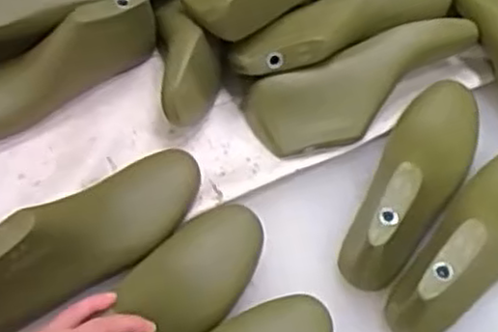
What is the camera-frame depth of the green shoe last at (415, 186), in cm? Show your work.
Opposite edges: (458, 82), (365, 291)
Actual size across the line of sight ≈ 21.8 cm
Size in pixels = sqrt((458 - 365)^2 + (291 - 82)^2) = 229 px
Focal length ≈ 730 px
Distance = focal length * actual size / size in pixels = 730 * 21.8 / 229 = 69.5 cm
